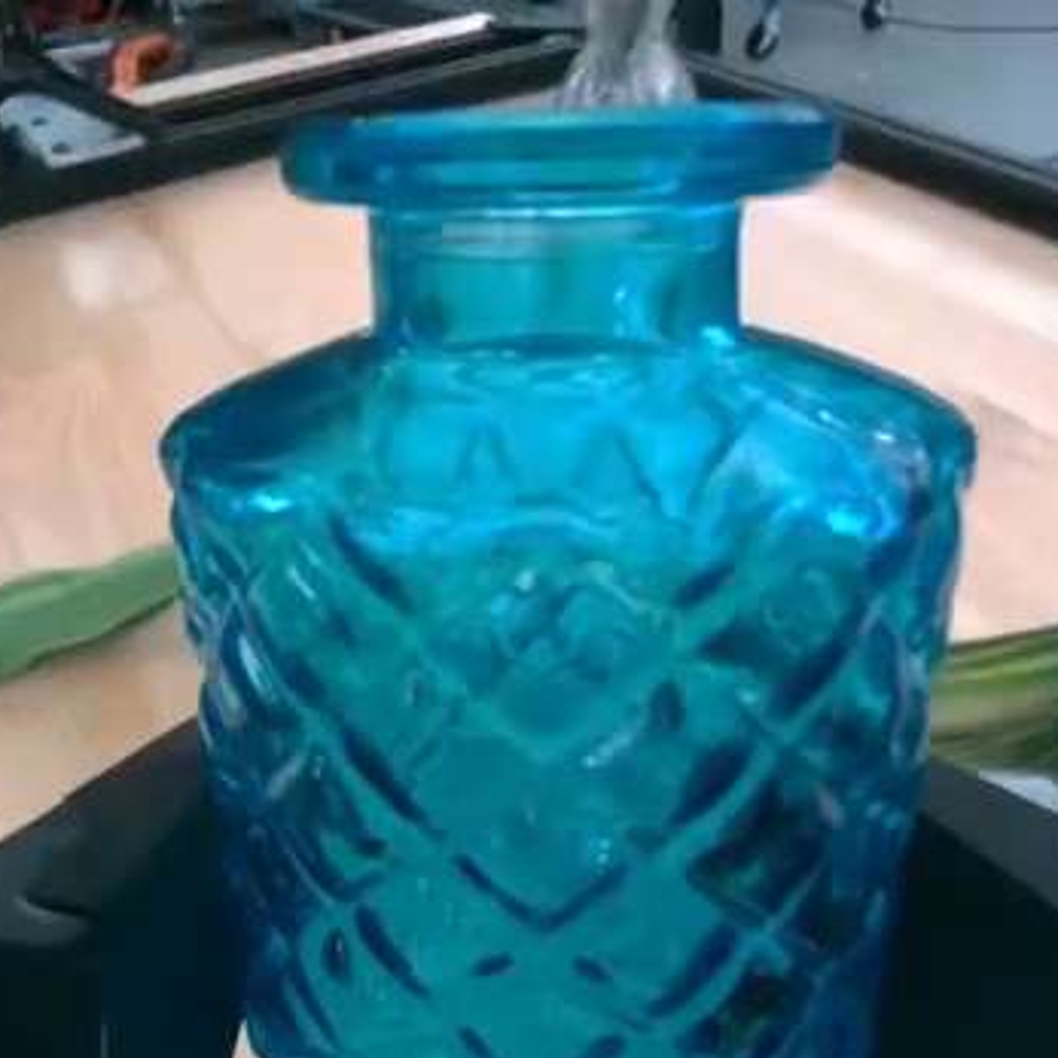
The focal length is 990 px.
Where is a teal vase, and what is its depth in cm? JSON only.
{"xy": [568, 513], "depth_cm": 5.9}
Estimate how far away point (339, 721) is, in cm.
6.4
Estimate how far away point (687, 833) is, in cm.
6.4
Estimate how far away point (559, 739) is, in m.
0.06
